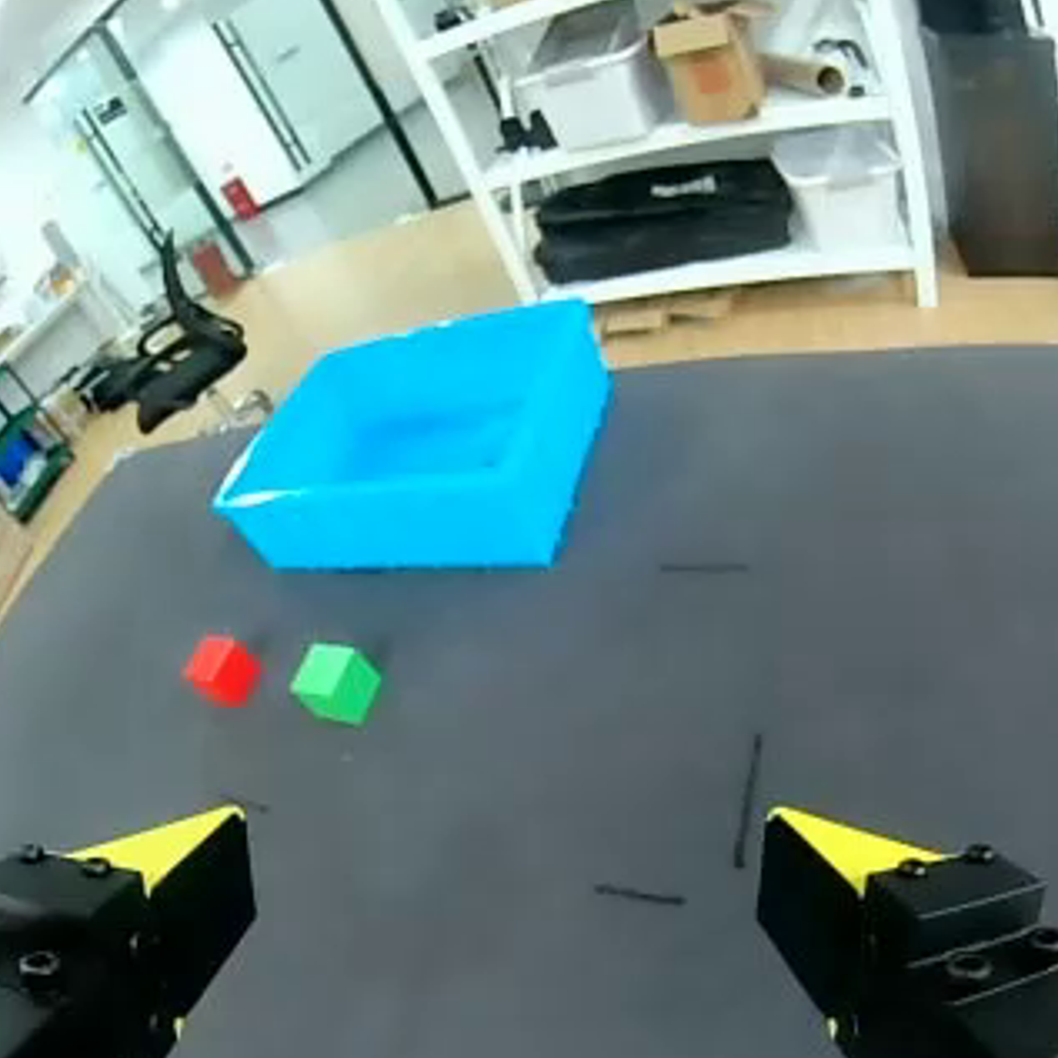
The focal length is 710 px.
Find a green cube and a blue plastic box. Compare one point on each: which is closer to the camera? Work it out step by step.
Green cube: at (332, 682), depth ≈ 35.1 cm
Blue plastic box: at (418, 438), depth ≈ 51.7 cm
Depths: 35.1 < 51.7
Closer: green cube
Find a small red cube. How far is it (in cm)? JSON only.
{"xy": [218, 669], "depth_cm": 39.7}
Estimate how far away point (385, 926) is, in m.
0.281
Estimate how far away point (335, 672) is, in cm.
35.5
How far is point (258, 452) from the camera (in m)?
0.459
